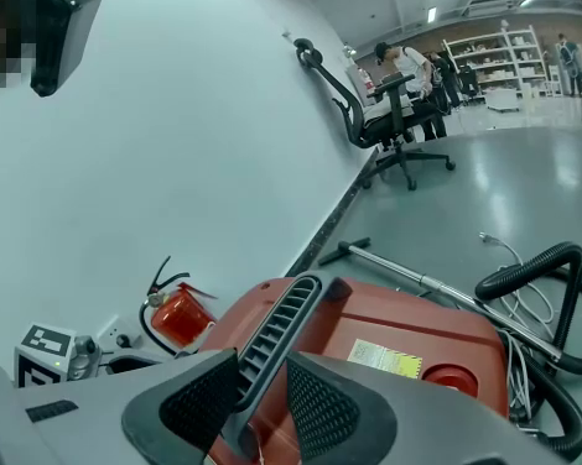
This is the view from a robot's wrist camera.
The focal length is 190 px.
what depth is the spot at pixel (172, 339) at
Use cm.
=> 35.9 cm
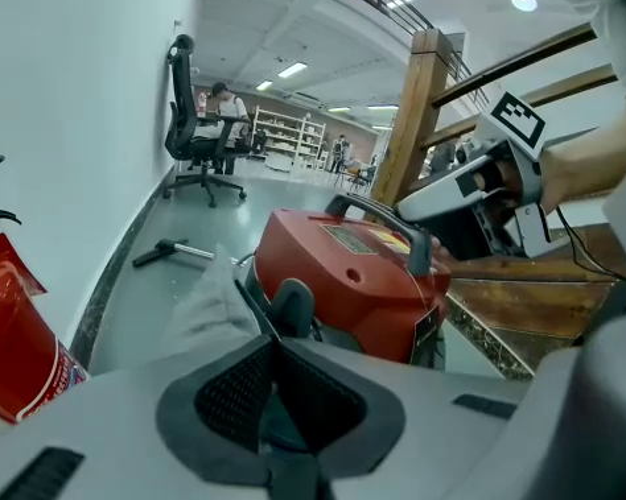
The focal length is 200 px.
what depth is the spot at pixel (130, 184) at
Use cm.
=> 59.7 cm
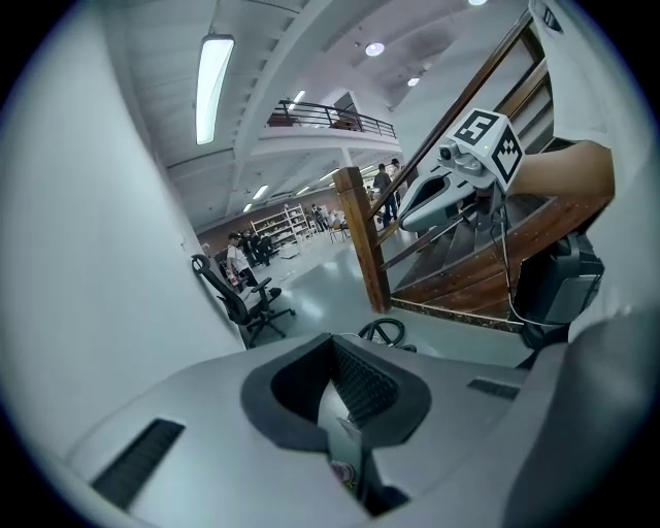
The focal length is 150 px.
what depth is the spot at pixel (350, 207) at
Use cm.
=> 109.2 cm
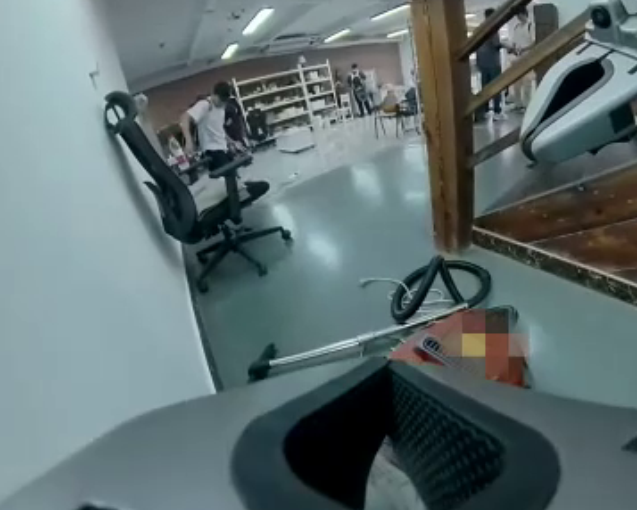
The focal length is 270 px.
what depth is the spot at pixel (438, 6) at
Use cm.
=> 63.3 cm
